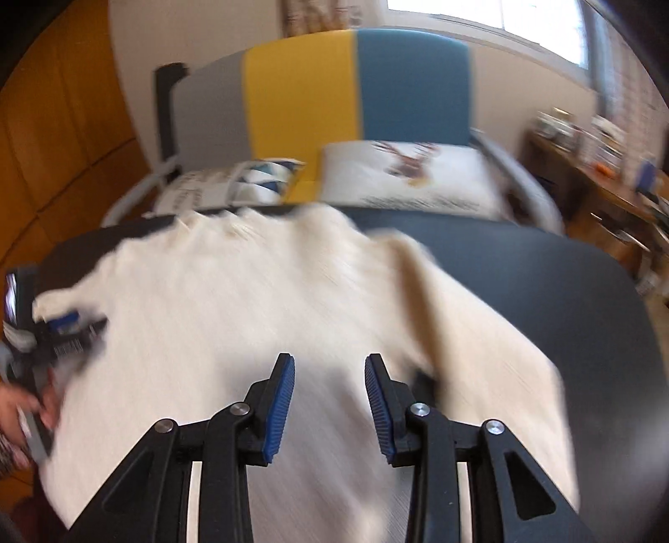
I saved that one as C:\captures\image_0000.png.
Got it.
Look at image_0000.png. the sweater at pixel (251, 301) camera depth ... 24.2cm
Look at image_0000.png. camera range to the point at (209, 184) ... 66.7cm
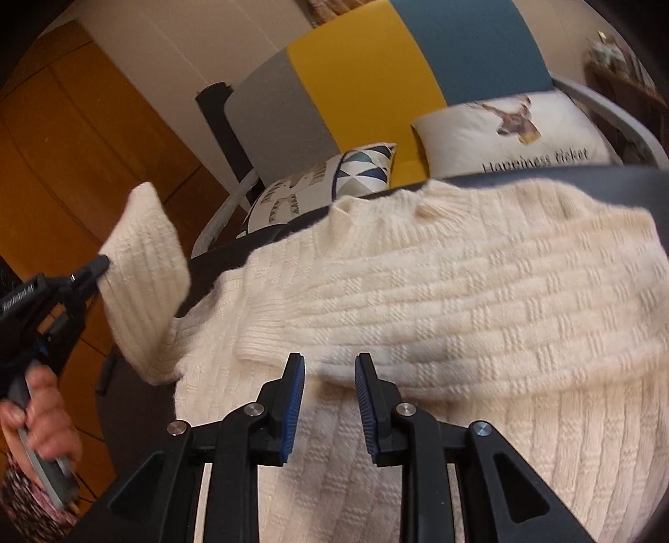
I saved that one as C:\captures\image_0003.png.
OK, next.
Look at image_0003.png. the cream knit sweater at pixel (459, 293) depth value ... 15.9cm
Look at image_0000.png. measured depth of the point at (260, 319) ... 22.7cm
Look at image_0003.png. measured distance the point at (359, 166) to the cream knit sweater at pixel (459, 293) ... 55.7cm
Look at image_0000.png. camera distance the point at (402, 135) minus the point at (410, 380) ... 50.4cm
